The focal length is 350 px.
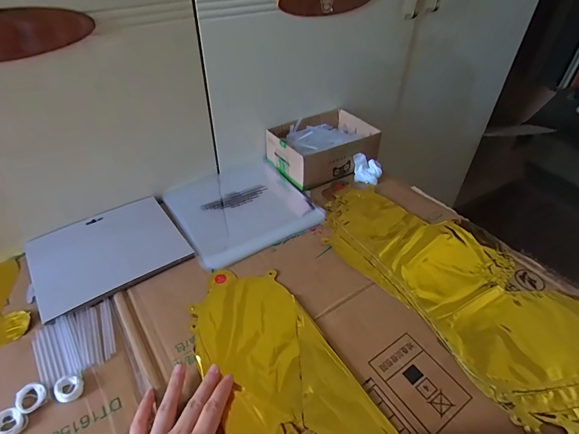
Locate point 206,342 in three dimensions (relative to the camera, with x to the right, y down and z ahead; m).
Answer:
(-0.095, 0.144, 0.402)

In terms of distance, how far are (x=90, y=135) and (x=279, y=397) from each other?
479 millimetres

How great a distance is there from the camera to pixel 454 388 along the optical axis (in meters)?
0.380

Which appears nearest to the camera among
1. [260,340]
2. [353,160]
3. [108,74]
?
[260,340]

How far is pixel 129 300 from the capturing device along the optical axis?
453 millimetres

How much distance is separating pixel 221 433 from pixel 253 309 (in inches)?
5.58

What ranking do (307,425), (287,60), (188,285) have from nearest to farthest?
(307,425)
(188,285)
(287,60)

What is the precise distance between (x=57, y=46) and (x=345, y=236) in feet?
1.496

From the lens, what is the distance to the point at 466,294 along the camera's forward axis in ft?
1.532

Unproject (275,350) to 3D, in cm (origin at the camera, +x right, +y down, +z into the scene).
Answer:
(-1.6, 15.3, 40.1)

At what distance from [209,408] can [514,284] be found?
0.431 metres

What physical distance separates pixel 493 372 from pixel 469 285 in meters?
0.118

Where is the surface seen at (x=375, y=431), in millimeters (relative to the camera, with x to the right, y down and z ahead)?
(85, 211, 346)

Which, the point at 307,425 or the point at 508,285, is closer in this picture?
the point at 307,425

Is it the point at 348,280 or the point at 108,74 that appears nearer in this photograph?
the point at 348,280

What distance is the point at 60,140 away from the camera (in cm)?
53.9

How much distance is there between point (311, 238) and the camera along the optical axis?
21.45 inches

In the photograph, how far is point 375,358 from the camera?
0.400 m

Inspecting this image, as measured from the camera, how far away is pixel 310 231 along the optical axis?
55.6 cm

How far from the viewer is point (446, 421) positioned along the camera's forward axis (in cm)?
35.6

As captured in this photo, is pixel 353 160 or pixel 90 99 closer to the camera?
pixel 90 99

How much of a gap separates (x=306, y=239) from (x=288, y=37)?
1.444 ft

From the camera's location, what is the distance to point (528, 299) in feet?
1.555
